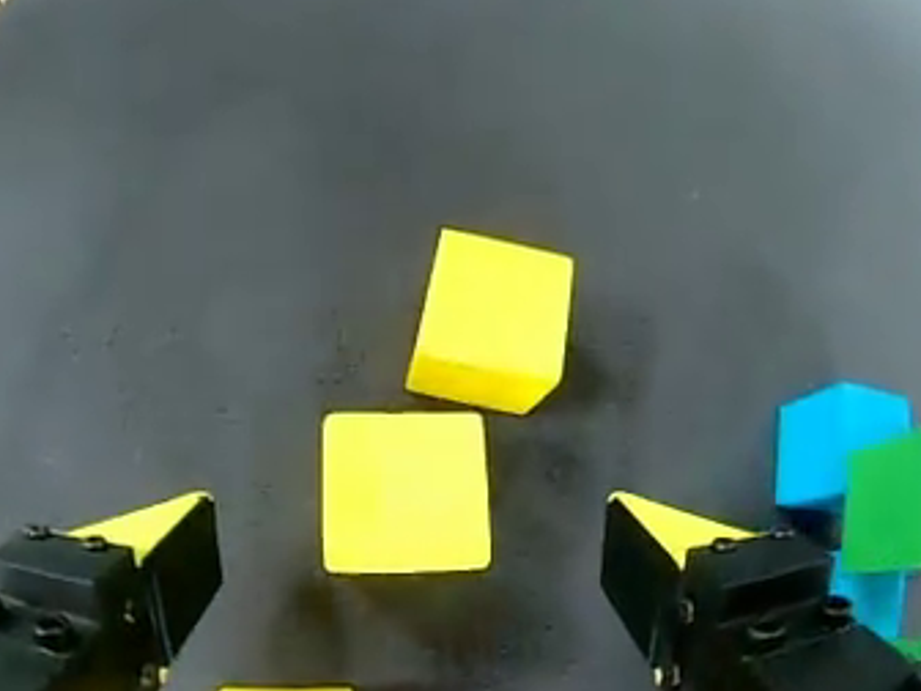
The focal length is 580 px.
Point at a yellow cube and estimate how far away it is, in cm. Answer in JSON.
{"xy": [409, 492], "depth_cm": 10.0}
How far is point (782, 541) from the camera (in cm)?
7.2
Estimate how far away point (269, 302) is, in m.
0.145
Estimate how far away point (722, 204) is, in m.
0.176
